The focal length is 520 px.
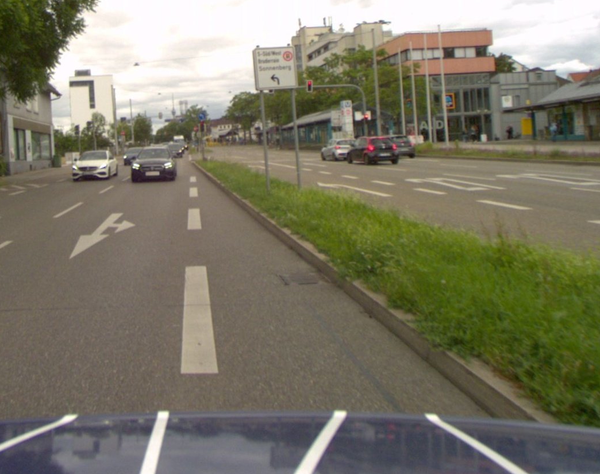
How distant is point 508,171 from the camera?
19.7m

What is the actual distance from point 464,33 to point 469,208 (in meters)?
77.6

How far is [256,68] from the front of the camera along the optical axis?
1207 cm

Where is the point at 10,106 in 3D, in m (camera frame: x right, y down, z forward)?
(-17.76, -7.77, 28.29)

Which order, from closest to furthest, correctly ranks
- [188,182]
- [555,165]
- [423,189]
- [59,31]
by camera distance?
[423,189] < [188,182] < [59,31] < [555,165]

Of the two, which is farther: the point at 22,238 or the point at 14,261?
the point at 22,238

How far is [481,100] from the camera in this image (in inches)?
2990

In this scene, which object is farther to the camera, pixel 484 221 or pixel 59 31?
pixel 59 31

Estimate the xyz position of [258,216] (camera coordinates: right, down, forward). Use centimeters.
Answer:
(-90, -39, 1025)

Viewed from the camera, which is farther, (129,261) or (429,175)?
(429,175)

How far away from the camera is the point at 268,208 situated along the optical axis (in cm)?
1028

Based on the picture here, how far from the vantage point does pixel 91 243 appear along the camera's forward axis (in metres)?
8.64

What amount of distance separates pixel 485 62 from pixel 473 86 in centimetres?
780

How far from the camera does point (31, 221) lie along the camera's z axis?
11.1 m

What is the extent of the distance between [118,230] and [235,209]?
2682 mm

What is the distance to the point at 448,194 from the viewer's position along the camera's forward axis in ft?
44.1

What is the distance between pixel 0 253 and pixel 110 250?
5.92 feet

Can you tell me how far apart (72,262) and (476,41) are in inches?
3308

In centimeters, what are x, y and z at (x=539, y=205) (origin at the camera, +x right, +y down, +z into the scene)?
(430, -71, 1155)

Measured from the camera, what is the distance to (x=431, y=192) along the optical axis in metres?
13.9

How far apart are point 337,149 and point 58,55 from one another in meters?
18.4

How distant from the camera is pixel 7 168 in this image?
1110 inches

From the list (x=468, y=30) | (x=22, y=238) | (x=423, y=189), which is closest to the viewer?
(x=22, y=238)
